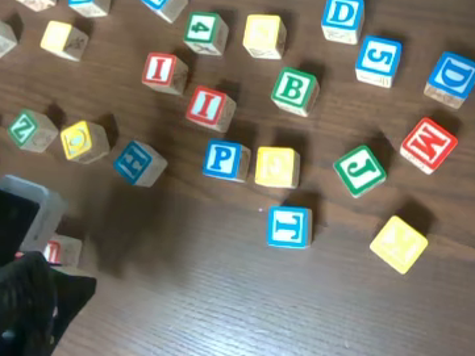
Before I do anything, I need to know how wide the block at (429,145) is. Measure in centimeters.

3.0 cm.

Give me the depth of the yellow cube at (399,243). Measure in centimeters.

30.6 cm.

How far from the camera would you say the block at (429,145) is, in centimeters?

31.5 cm.

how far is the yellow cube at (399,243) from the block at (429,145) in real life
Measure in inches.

3.0 in.

